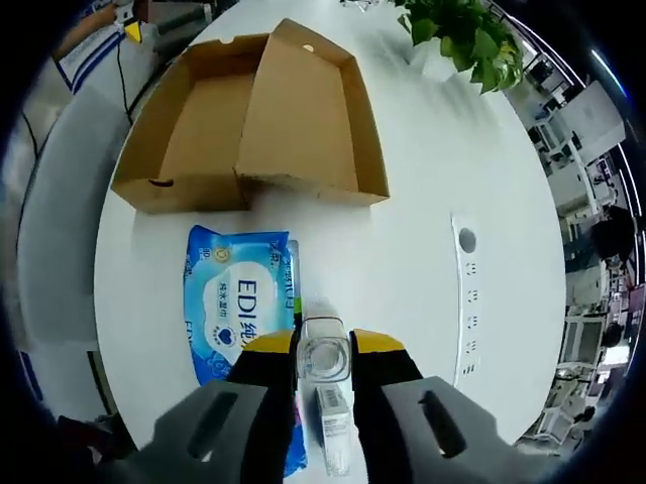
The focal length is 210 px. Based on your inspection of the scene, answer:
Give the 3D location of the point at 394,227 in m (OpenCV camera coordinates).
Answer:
(0.090, -0.014, 0.263)

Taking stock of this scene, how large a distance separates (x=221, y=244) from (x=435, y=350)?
295mm

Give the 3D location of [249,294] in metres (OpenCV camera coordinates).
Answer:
(-0.069, 0.052, 0.184)

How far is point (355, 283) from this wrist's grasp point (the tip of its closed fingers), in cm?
11.5

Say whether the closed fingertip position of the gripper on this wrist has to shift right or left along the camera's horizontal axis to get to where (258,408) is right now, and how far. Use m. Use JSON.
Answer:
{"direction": "left", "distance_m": 0.030}

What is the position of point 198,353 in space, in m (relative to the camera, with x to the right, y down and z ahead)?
(-0.128, 0.117, 0.165)

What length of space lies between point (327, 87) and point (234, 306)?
321 mm

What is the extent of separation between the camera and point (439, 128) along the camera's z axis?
1.078 ft

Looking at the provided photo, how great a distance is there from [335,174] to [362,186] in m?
0.04

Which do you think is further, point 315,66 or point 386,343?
point 315,66

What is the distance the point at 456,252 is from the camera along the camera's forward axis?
0.887ft

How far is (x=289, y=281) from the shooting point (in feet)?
0.62

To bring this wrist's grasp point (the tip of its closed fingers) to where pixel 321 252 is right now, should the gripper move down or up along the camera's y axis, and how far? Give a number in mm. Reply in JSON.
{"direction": "up", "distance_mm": 39}

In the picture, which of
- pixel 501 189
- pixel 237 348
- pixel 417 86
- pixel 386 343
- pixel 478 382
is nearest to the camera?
pixel 386 343

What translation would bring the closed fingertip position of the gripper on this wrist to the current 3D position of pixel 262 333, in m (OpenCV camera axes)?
(-0.068, 0.033, 0.052)

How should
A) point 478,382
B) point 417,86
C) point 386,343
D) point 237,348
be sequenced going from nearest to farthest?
1. point 386,343
2. point 237,348
3. point 478,382
4. point 417,86

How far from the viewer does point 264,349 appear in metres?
0.09

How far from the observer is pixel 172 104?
0.715 feet

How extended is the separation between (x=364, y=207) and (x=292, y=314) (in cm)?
15.6

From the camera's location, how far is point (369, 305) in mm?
236

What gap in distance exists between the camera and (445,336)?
240 millimetres

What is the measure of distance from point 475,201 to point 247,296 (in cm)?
37.8

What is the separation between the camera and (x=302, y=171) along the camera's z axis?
0.21m

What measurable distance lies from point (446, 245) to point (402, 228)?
0.08 meters

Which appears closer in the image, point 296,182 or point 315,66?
point 296,182

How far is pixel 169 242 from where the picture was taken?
216 mm

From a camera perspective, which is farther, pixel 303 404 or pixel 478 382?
pixel 478 382
